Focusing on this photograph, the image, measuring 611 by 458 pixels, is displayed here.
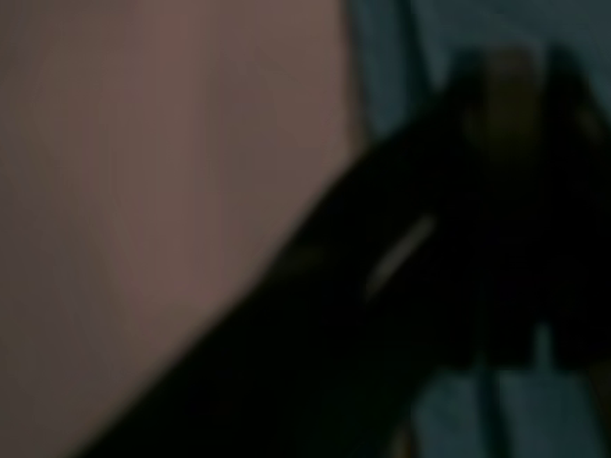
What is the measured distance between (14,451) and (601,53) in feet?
0.853

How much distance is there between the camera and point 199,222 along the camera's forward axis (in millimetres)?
303

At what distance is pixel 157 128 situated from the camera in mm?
309

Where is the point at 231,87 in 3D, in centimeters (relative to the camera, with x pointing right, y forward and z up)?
(-2.6, 30.2, 5.4)

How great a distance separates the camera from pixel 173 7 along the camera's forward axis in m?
0.310

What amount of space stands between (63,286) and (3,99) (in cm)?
7.6

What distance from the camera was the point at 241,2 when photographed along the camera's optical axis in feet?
0.993

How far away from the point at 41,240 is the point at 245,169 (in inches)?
3.17

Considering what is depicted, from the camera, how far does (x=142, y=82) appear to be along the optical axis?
312 mm

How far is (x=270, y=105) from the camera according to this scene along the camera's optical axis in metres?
0.298

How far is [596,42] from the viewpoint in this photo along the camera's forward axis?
264mm

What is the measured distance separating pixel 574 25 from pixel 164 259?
0.176m

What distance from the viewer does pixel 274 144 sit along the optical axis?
11.67 inches

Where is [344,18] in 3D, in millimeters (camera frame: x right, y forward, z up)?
(15, 291, 81)

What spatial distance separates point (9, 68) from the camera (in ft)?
1.072

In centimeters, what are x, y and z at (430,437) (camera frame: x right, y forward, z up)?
(4.5, 27.3, -7.4)
